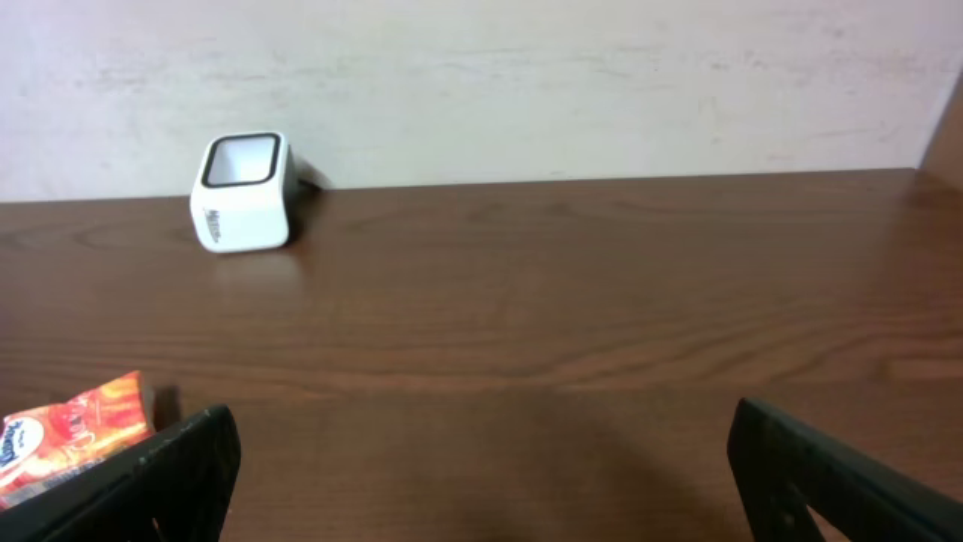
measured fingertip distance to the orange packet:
0.293m
